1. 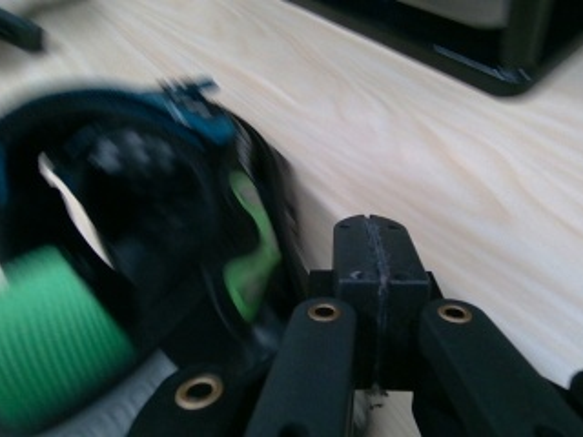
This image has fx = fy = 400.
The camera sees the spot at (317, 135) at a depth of 206 millimeters.
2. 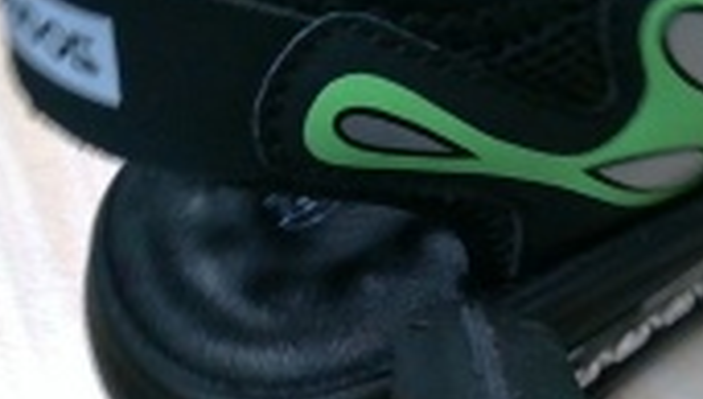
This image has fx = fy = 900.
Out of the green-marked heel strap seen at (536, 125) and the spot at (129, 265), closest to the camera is the green-marked heel strap seen at (536, 125).
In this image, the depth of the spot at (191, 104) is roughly 93 millimeters.
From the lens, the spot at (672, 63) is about 95 millimeters away.
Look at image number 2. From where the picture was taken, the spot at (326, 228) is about 131 millimeters away.
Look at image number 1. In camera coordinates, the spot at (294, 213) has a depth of 180 millimeters.
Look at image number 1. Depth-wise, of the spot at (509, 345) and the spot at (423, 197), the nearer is the spot at (509, 345).
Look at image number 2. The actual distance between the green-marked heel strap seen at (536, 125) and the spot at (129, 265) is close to 70 millimeters.
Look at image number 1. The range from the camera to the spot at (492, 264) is 142 millimeters.
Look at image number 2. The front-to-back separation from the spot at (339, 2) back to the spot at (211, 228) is 49 millimeters.
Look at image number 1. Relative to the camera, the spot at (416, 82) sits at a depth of 209 millimeters.
